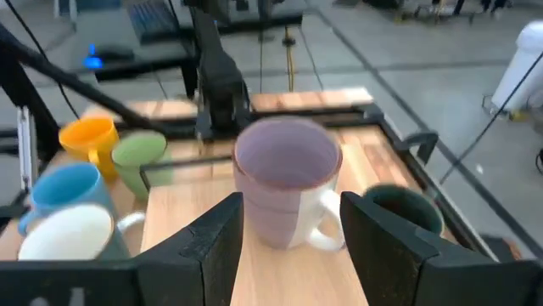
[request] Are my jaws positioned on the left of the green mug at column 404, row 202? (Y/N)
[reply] Y.
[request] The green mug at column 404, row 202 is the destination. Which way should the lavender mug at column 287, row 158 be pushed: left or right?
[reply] right
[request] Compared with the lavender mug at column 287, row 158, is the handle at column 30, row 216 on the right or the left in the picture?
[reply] left
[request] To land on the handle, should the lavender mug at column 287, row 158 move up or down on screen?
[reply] down
